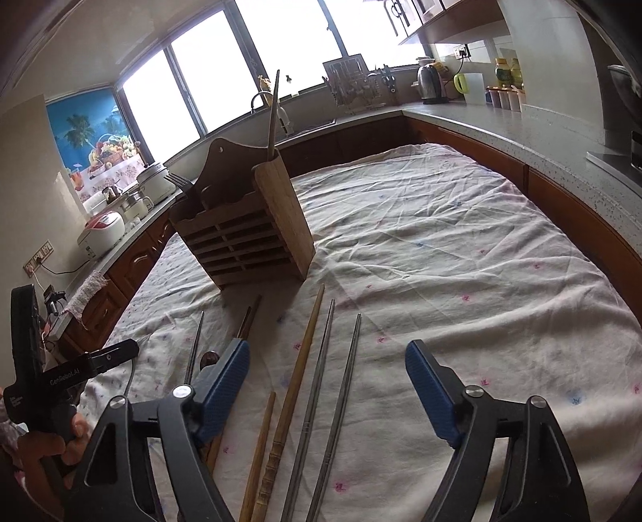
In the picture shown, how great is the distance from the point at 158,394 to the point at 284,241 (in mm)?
234

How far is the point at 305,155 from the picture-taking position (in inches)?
46.17

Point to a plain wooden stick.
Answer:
[259,453]

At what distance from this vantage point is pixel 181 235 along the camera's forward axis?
0.28 meters

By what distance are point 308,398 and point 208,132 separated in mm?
2276

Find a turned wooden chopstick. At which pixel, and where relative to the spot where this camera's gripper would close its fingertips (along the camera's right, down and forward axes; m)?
[297,381], offset (-0.024, 0.048, 0.056)

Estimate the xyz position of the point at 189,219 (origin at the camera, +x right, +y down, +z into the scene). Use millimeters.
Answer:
(-165, -68, 262)

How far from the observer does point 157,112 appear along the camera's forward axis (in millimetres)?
1506

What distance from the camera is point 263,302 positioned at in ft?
0.92

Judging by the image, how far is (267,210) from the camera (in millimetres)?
231

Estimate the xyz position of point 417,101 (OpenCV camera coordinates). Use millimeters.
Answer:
(588, -1118, 1224)

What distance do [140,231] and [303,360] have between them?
1319mm

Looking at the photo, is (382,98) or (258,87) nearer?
(382,98)

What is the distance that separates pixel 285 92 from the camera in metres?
1.42

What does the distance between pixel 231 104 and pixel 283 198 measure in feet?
6.59

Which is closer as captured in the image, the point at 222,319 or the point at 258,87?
the point at 222,319

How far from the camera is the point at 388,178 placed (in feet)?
1.42

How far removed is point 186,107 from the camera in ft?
4.99

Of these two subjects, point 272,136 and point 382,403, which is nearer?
point 382,403
